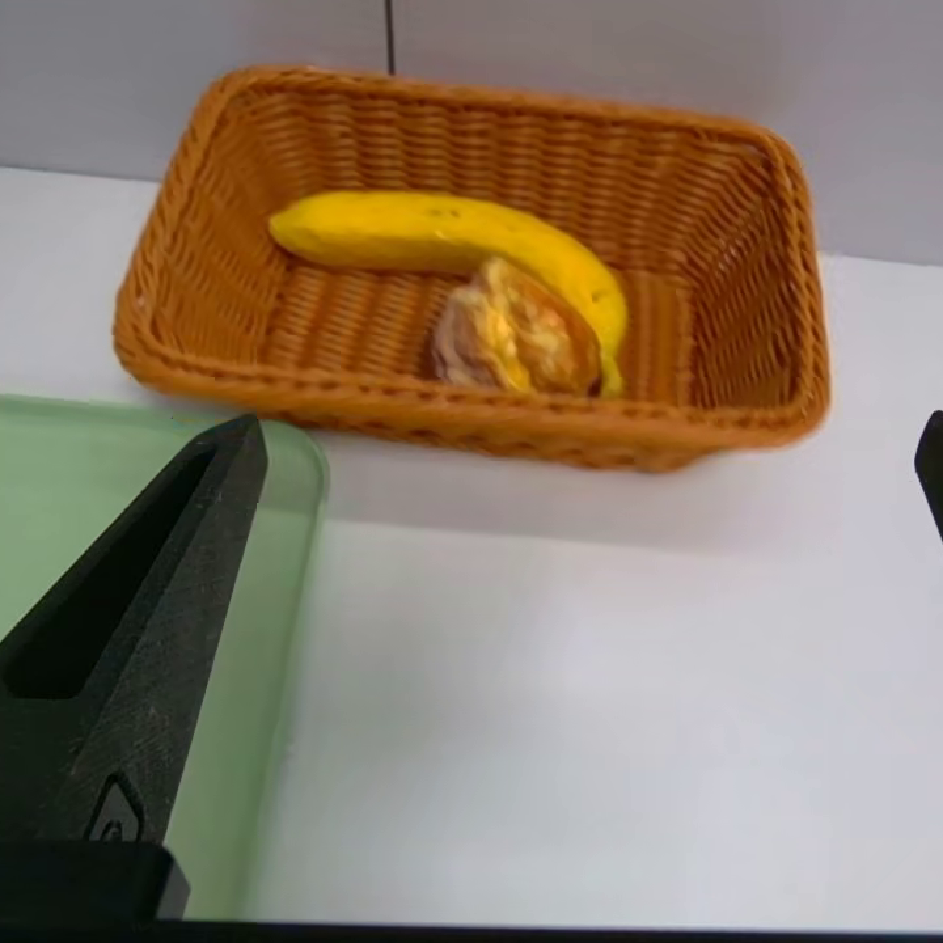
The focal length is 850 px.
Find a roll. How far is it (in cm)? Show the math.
Pixel: (514, 345)
Endpoints: (440, 315), (590, 338)
Apparent size = sqrt((590 - 440)**2 + (338 - 315)**2) = 152 px
True size ~ 6.8 cm
Distance from the camera = focal length * true size / apparent size = 850 * 6.8 / 152 = 38.0 cm
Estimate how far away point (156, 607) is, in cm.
8.1
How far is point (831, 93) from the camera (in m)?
0.418
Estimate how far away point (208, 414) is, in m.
0.423
